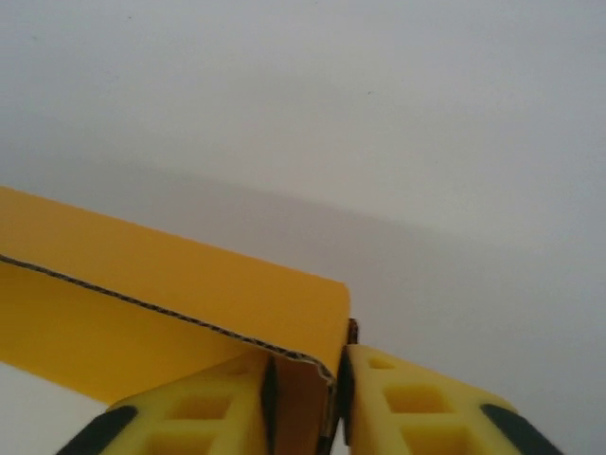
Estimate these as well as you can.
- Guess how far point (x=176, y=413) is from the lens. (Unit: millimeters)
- About 66 mm.
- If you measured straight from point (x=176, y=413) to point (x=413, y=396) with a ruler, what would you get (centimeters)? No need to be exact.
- About 4 cm.
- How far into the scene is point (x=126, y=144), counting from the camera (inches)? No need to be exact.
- About 10 in.
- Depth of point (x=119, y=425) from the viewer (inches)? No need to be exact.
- About 2 in.
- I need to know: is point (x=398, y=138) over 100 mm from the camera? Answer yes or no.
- Yes.
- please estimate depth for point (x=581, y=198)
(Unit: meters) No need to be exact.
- About 0.22 m.
